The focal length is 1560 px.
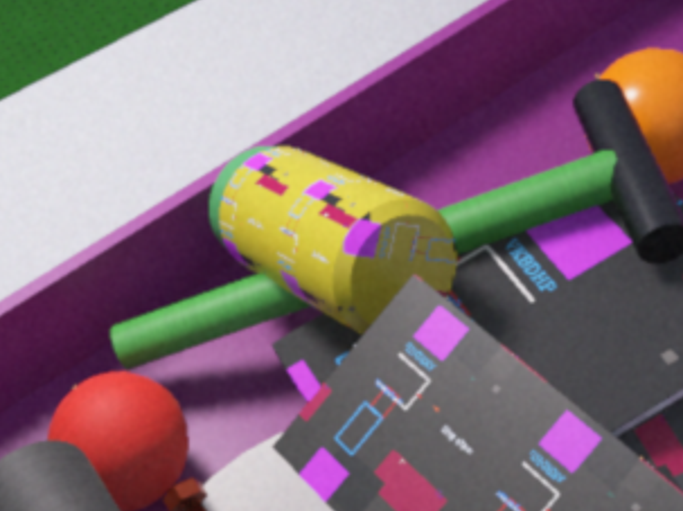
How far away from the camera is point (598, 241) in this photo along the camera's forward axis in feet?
2.589

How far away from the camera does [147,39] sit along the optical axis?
40.29 inches

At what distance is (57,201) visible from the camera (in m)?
0.941

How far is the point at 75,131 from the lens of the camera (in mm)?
977

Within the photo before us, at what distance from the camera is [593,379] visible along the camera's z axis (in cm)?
74.2

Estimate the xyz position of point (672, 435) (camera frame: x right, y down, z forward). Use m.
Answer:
(0.153, 0.084, 0.739)

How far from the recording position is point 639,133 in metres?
0.794

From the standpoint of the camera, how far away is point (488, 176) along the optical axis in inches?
36.15

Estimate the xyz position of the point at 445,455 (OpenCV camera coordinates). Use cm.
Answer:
(4.3, 8.3, 65.0)

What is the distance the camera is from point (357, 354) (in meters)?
0.693
